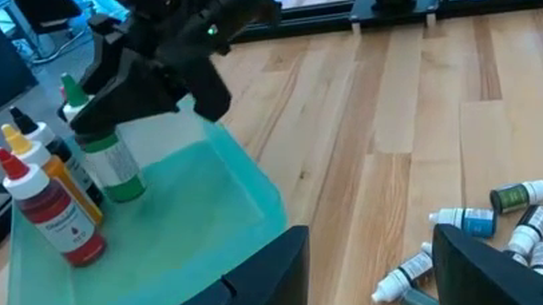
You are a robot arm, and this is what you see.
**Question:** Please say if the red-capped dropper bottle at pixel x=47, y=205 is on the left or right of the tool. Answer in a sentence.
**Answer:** Aligning the TCP with the red-capped dropper bottle at pixel x=47, y=205 requires a shift to the left.

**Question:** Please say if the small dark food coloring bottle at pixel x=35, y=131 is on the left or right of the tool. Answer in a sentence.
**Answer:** Aligning the TCP with the small dark food coloring bottle at pixel x=35, y=131 requires a shift to the left.

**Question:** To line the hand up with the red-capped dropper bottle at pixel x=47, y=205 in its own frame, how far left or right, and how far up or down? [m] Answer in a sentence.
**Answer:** The gripper should go 0.236 m to the left and 0.085 m down.

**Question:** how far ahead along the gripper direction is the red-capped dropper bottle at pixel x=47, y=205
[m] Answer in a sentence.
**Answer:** The fingertips would draw even with the red-capped dropper bottle at pixel x=47, y=205 after a forward move of 0.211 m.

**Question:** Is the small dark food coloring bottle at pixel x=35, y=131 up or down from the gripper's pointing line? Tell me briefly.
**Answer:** It's down in the gripper's frame.

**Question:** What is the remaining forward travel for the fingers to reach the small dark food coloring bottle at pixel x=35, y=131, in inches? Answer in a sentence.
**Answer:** In the gripper's forward direction, the gap from the tips to the small dark food coloring bottle at pixel x=35, y=131 measures 10.8 in.

